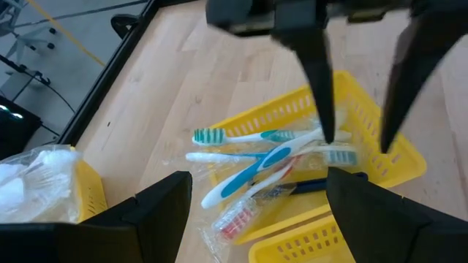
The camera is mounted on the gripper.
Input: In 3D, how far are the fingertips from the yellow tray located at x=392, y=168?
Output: 13.2 cm.
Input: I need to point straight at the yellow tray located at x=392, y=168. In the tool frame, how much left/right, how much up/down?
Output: Right 11.0 cm / down 3.2 cm.
